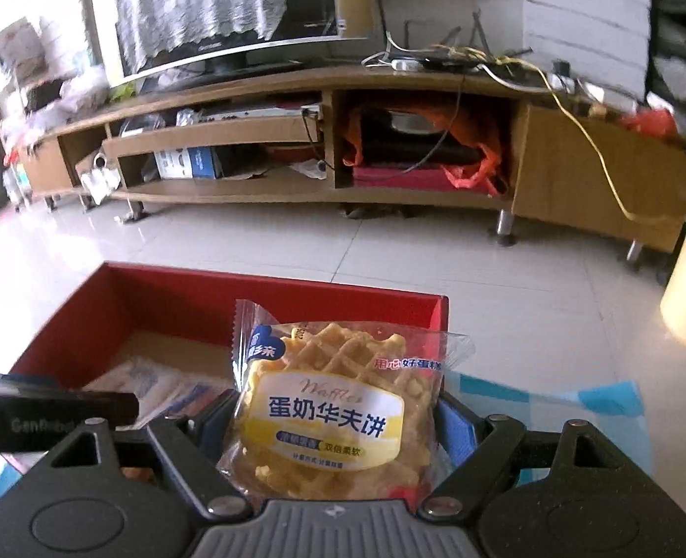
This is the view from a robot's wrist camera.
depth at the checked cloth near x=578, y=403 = 23.7 cm
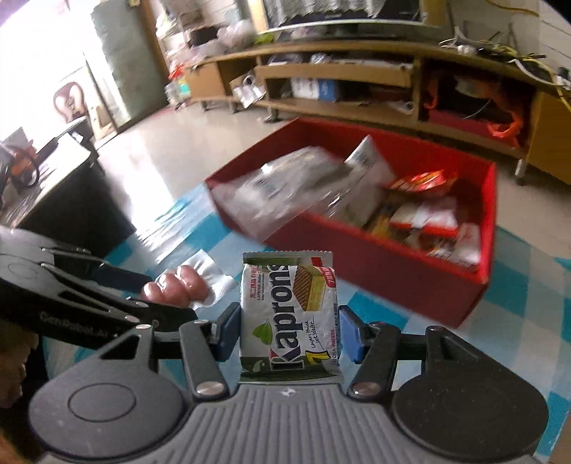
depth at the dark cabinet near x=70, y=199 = 30.1 cm
